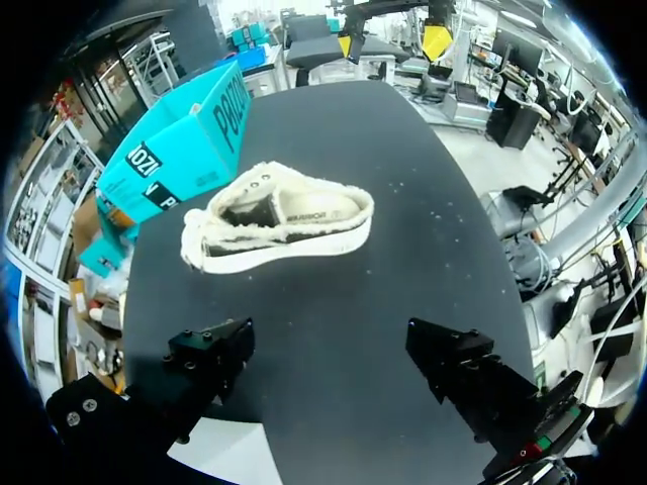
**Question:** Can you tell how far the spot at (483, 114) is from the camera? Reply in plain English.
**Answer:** It's roughly 1298mm from the lens.

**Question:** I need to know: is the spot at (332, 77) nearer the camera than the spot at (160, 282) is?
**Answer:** no

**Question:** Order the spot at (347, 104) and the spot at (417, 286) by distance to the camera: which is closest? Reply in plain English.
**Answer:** The nearer one is the spot at (417, 286).

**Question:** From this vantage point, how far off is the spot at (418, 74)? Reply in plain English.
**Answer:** The spot at (418, 74) sits about 2001mm away.

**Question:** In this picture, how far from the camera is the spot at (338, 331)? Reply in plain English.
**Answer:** 230mm or so.

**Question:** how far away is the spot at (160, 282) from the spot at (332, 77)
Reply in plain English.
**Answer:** approx 3047mm

